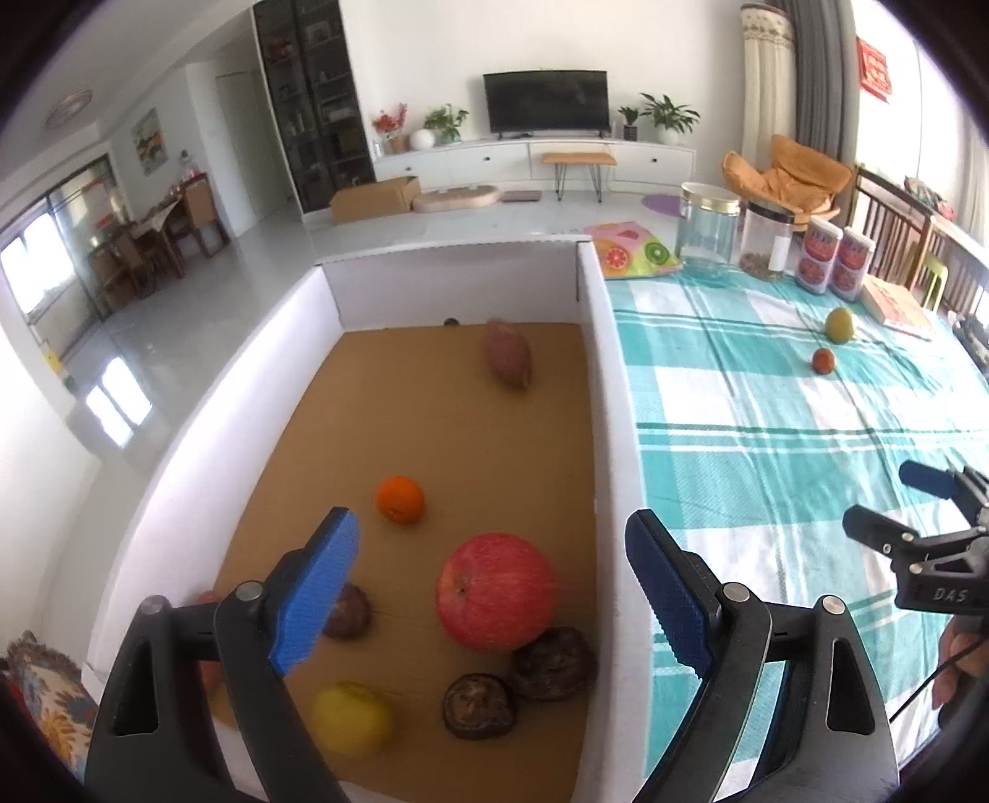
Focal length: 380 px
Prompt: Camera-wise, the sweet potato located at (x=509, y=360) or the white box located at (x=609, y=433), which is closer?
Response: It's the white box.

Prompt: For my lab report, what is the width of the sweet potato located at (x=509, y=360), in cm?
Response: It measures about 4.3cm.

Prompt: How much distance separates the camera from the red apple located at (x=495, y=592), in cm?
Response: The camera is 16.3cm from the red apple located at (x=495, y=592).

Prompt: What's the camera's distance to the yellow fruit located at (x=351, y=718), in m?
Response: 0.137m.

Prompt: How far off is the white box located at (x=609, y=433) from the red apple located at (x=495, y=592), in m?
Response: It comes to 0.094m.

